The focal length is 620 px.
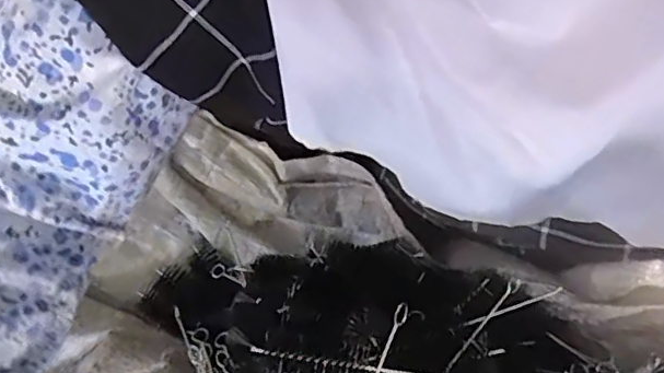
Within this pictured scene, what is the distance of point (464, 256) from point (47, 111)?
245 millimetres

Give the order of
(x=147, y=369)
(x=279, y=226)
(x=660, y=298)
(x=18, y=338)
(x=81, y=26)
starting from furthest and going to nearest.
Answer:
(x=279, y=226), (x=147, y=369), (x=660, y=298), (x=18, y=338), (x=81, y=26)

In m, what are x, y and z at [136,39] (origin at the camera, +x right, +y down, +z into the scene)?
(-0.076, -0.057, 0.240)

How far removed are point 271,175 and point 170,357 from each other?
153mm

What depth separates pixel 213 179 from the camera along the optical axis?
1.641ft

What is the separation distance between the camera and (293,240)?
50.6cm

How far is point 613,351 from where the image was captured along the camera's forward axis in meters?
0.401

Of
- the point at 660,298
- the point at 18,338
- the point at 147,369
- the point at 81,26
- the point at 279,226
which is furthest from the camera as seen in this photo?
the point at 279,226

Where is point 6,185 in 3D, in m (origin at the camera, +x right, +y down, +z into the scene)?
(-0.135, 0.000, 0.256)

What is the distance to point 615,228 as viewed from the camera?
10.11 inches

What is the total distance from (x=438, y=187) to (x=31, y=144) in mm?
169

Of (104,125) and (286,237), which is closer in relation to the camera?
(104,125)

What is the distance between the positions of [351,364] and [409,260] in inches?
2.85

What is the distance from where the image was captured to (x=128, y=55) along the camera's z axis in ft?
0.796

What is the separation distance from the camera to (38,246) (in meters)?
0.277

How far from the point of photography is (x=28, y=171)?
26.0 cm

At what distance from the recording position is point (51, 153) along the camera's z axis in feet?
0.826

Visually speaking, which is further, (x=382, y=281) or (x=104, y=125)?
(x=382, y=281)

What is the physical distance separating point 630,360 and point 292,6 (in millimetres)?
317

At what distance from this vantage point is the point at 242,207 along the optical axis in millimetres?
507

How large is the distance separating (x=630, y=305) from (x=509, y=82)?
22.3cm

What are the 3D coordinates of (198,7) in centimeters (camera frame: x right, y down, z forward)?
(-5.3, -7.1, 24.3)

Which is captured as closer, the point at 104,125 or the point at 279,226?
the point at 104,125
